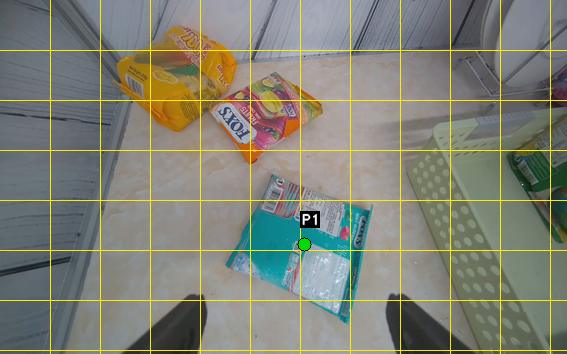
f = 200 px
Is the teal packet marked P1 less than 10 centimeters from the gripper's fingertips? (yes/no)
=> no
